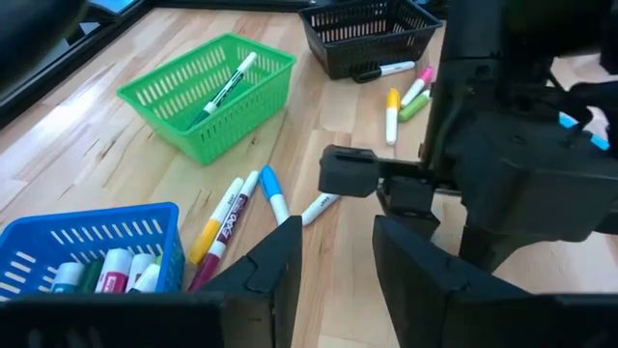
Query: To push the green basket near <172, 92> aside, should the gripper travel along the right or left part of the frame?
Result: left
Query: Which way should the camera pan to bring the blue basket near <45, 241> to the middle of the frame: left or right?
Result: left
